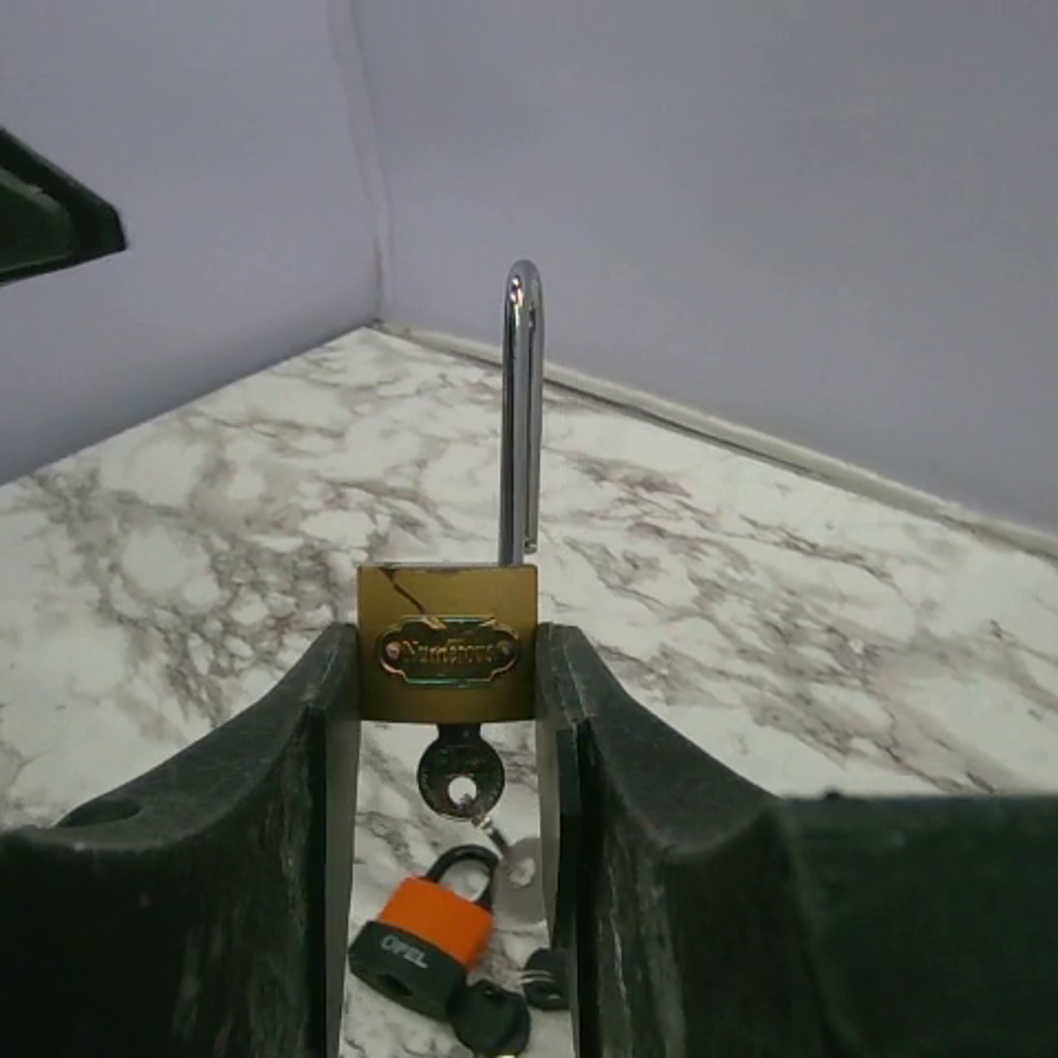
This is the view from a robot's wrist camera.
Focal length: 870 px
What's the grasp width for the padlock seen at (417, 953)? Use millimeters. 43 millimeters.
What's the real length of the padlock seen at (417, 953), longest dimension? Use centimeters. 6.9 centimeters.
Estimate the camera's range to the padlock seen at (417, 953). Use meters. 0.329 meters.
